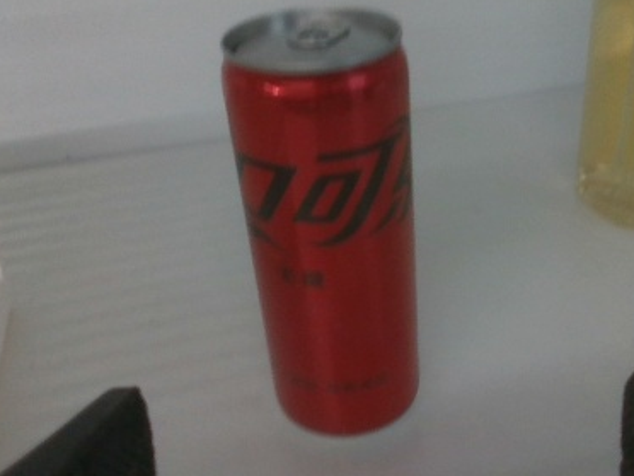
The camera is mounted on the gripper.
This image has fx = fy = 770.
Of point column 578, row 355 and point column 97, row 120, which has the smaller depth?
point column 578, row 355
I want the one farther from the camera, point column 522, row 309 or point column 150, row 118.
point column 150, row 118
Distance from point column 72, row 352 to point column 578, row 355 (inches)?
8.7
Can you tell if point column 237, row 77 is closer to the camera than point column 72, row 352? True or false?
true
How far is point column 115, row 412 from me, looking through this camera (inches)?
4.1
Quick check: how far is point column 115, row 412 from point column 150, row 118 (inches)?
17.6
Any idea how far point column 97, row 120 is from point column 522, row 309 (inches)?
12.6
